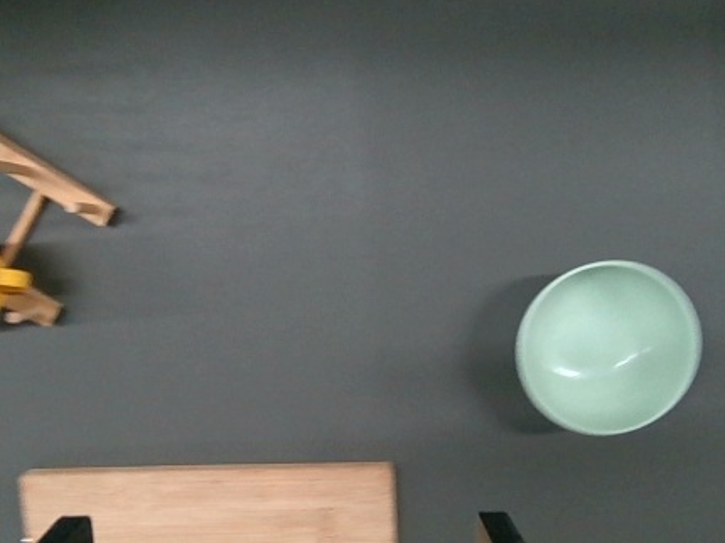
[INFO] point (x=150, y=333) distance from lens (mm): 561
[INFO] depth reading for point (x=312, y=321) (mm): 559
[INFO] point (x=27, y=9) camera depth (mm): 544
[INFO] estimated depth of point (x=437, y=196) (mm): 551
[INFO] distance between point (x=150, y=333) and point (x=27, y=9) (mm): 291
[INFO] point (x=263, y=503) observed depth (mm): 555
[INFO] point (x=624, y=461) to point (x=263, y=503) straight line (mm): 314
